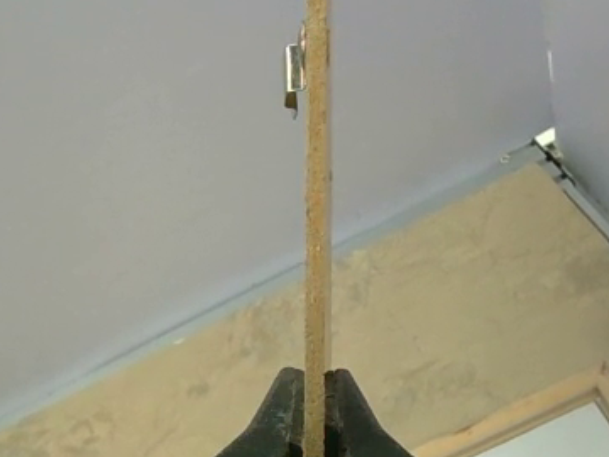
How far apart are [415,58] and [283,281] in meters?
0.25

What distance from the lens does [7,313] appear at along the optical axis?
27.35 inches

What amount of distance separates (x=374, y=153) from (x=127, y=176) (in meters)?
0.23

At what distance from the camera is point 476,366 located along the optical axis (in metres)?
0.62

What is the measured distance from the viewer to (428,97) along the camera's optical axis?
2.263 ft

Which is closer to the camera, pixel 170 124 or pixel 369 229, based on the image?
pixel 170 124

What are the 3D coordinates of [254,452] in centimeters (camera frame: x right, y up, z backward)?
(-0.7, -3.0, -9.5)

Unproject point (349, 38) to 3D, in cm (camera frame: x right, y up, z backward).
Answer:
(3.8, 15.6, -62.9)

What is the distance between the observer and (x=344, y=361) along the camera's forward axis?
667mm

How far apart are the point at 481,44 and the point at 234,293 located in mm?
338

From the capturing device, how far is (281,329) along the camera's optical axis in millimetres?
715

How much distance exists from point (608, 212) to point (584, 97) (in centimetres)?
11.3

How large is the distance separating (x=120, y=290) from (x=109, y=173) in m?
0.14

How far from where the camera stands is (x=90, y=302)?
717 millimetres

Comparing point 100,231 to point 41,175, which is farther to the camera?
point 100,231

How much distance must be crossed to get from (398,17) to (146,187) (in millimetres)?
259

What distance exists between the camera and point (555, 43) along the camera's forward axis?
0.67 meters

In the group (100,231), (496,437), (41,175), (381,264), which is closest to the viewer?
(496,437)

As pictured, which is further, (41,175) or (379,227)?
(379,227)

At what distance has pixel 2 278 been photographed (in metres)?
0.67

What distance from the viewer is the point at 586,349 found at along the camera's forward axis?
0.59 m

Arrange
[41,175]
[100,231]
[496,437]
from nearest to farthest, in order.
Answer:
1. [496,437]
2. [41,175]
3. [100,231]

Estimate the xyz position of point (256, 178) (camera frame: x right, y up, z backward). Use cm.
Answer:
(-4.4, 4.4, -68.8)
